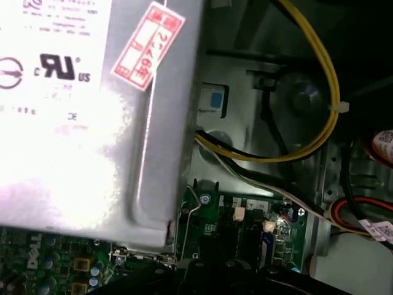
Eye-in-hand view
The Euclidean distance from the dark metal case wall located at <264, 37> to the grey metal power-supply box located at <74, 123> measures one hundred forty-eight millimetres.
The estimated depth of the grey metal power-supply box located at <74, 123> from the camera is forty-three millimetres.
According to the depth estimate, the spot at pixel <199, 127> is one hundred ninety-six millimetres from the camera.
